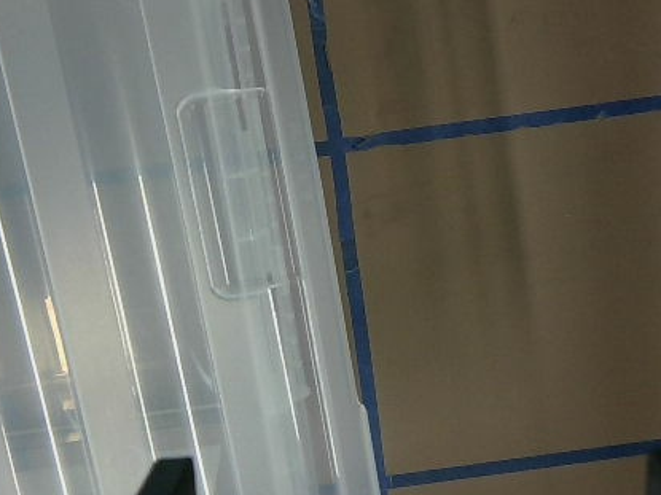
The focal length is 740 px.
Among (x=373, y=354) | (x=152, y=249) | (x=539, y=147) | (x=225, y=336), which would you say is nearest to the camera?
(x=225, y=336)

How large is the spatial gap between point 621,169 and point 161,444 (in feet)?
1.096

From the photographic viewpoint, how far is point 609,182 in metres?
0.487

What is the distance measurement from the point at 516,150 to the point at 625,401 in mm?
196

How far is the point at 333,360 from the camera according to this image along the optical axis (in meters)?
0.336

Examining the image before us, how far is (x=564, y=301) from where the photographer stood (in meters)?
0.506

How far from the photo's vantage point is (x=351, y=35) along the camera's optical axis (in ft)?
1.544

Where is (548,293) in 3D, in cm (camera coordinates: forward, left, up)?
(50.5, -14.9, -3.2)

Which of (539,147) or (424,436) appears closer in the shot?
(539,147)

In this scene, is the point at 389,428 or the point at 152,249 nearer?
the point at 152,249

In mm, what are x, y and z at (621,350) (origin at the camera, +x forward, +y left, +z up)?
(513, -203, -72)

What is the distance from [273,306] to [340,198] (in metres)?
0.165

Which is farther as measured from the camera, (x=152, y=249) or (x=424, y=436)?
(x=424, y=436)

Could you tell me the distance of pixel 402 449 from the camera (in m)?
0.531

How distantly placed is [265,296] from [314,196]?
0.054 meters

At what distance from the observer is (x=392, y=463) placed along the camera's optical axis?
53.4cm

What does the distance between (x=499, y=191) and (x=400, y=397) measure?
15.9 cm

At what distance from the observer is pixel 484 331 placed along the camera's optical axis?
0.511m

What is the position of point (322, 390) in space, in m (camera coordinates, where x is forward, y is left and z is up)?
(0.339, 0.003, -0.065)

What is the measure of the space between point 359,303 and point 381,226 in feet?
0.181

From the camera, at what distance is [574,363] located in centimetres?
51.5

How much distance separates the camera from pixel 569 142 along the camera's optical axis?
0.482 m

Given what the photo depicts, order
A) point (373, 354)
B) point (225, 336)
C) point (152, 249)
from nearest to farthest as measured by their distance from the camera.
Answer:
point (225, 336), point (152, 249), point (373, 354)
